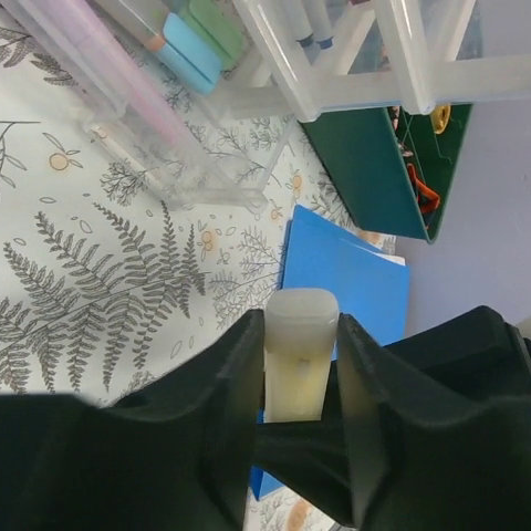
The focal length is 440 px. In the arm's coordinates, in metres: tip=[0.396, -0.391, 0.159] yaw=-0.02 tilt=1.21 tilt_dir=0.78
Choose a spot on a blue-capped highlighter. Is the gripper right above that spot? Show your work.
Blue-capped highlighter: at (148, 21)
Going straight down, the gripper lands at: (65, 288)
Error right in the picture: about 0.035 m
Error up in the picture: about 0.131 m
Picture right, in the arm's axes = (cos(yaw), sin(yaw)) = (cos(-0.02), sin(-0.02)) = (1.000, -0.020)
Picture up, in the arm's axes = (-sin(yaw), cos(yaw)) = (0.020, 1.000)
Move = error right * picture right + error up * picture up = 0.035 * (1.000, -0.020) + 0.131 * (0.020, 1.000) = (0.038, 0.130) m
Target = tip + move = (0.396, -0.391) + (0.038, 0.130) = (0.434, -0.261) m
Distance to move = sqrt(0.038^2 + 0.130^2) = 0.135 m
Lined up (within 0.02 m)? 0.135 >= 0.02, so no
